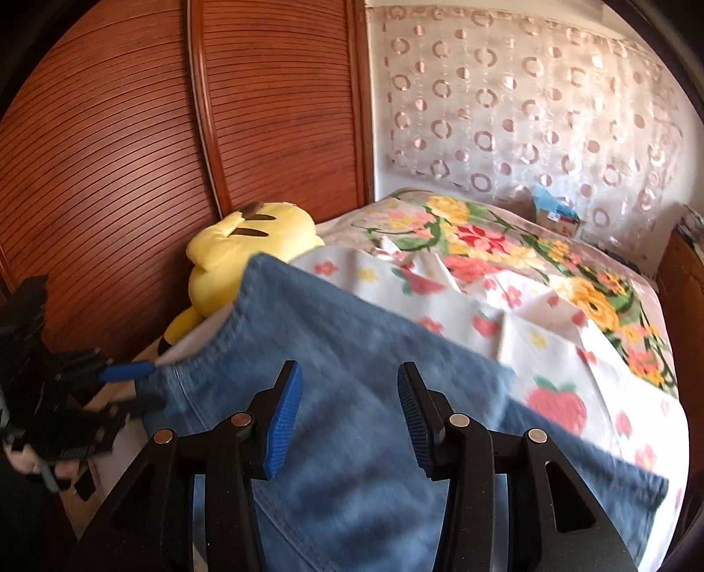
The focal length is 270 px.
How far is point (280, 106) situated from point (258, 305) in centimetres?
79.5

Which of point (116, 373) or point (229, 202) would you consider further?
point (229, 202)

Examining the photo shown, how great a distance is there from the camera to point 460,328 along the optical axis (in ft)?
0.996

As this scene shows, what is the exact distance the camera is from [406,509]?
5.86 inches

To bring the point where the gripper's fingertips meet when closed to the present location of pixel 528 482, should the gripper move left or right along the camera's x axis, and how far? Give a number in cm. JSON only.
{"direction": "right", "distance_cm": 4.7}

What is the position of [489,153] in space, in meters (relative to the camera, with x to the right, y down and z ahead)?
(0.957, -1.009, 1.525)

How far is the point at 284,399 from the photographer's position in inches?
3.63

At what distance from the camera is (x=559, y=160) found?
123.8 cm

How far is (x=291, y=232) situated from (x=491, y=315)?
53.6 cm

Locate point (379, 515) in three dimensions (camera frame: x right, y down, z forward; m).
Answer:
(0.020, 0.146, 0.147)

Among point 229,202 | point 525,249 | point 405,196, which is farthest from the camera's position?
point 405,196

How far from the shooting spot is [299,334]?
26.5 centimetres

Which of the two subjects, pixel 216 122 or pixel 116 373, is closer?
pixel 116 373

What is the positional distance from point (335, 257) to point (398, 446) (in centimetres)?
31.4

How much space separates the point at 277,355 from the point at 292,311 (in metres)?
0.047

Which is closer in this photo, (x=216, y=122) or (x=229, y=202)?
(x=216, y=122)

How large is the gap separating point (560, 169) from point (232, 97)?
6.128 ft

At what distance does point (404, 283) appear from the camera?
373mm

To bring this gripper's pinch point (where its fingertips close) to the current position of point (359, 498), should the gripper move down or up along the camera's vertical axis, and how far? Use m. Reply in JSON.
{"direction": "down", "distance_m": 0.101}

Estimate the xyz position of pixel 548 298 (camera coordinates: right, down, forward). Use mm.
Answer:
(488, -6, 556)

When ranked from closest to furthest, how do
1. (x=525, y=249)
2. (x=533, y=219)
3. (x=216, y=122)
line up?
(x=216, y=122), (x=525, y=249), (x=533, y=219)

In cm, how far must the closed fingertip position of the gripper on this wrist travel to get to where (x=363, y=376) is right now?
11.2

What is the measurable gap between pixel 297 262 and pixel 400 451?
1.072 feet

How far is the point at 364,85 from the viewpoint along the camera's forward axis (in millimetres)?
956

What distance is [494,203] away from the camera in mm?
1716

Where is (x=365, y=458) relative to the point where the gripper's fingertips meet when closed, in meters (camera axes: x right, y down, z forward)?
(0.011, 0.081, 0.055)

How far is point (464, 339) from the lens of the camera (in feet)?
0.953
